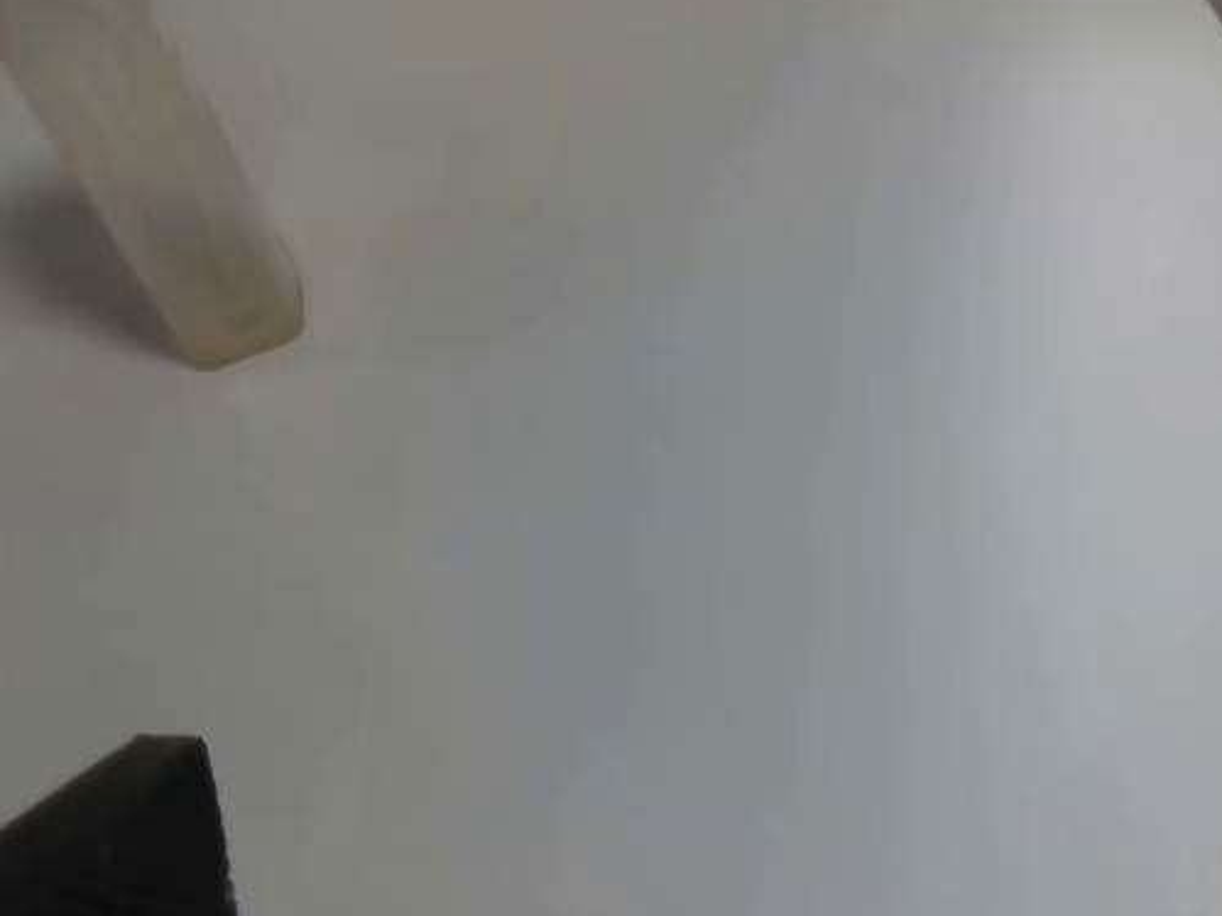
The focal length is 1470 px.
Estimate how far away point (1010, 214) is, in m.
0.496
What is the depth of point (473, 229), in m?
0.514
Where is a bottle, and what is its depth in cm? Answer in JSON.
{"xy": [150, 175], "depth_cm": 43.2}
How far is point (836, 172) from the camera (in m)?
0.517
